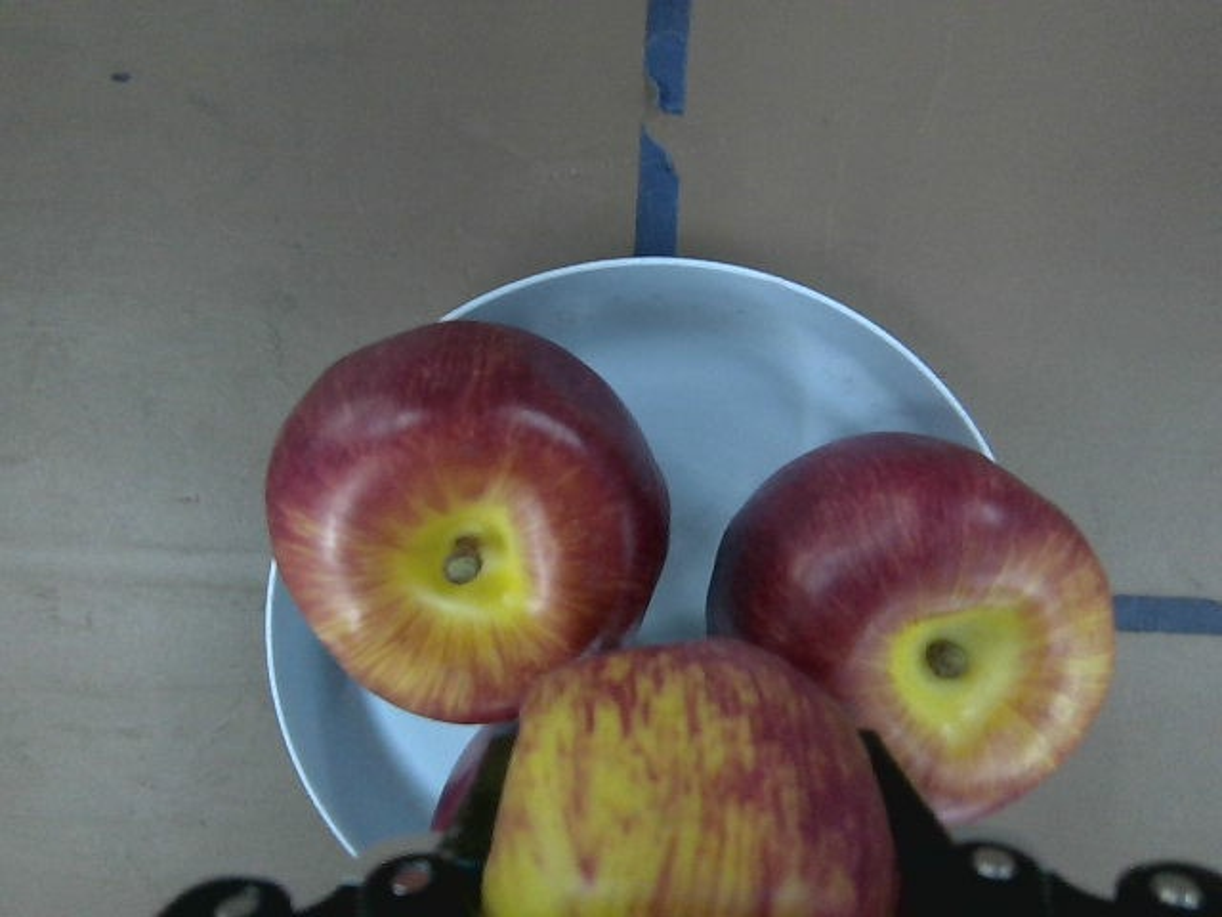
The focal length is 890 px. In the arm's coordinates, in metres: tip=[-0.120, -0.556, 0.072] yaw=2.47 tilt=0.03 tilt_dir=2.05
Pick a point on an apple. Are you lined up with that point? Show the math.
Apple: at (892, 562)
Going straight down, the gripper lands at: (656, 651)
Error right in the picture ≈ 0.039 m
Error up in the picture ≈ 0.038 m
Picture right, in the arm's axes = (cos(yaw), sin(yaw)) = (cos(2.47), sin(2.47)) = (-0.783, 0.622)
Picture up, in the arm's axes = (-sin(yaw), cos(yaw)) = (-0.622, -0.783)
Move = error right × picture right + error up × picture up = 0.039 × (-0.783, 0.622) + 0.038 × (-0.622, -0.783) = (-0.054, -0.005) m
Goal = tip + move = (-0.120, -0.556) + (-0.054, -0.005) = (-0.174, -0.561) m
Distance to move = √((-0.054)² + (-0.005)²) = 0.054 m
Lined up (within 0.02 m)? 0.054 ≥ 0.02, so no
